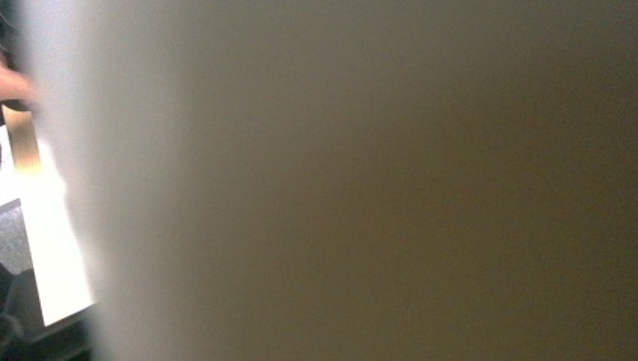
1. Please estimate how far pixel 38,202 lies from pixel 39,265. (in cm) Digits only.
5.3
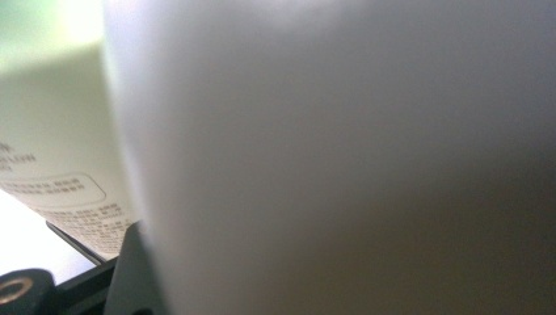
2. Please estimate how far pixel 121,181 lies from pixel 102,217. (in cm) Digits only.
1.8
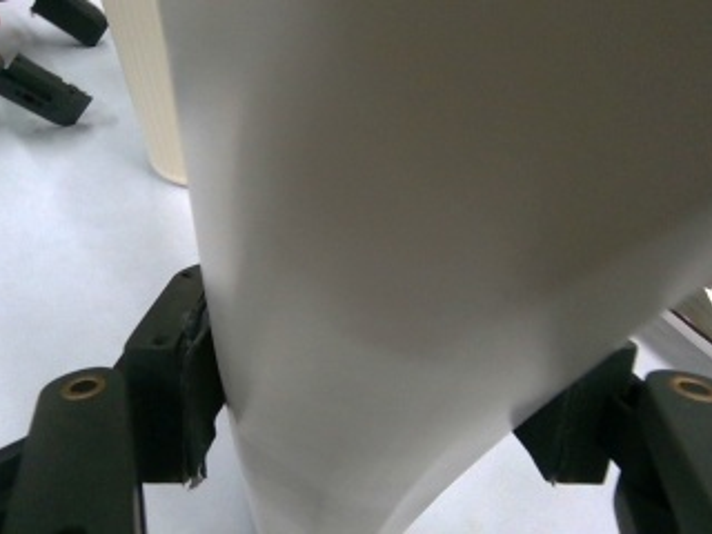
3. Please estimate how far pixel 101,212 lies from pixel 163,201. (in cm) Digits only.
3.0
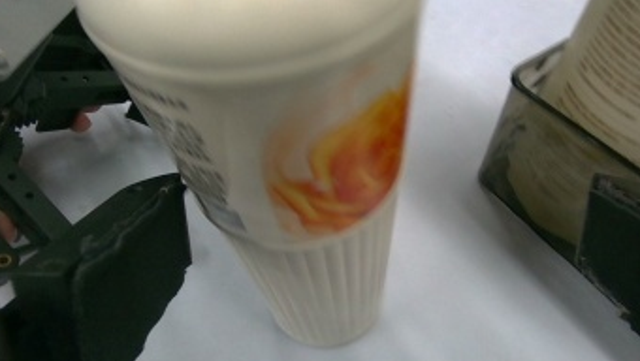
4. Please estimate how far pixel 477,156 lies from pixel 345,277. (in cm) Digits only.
14.6
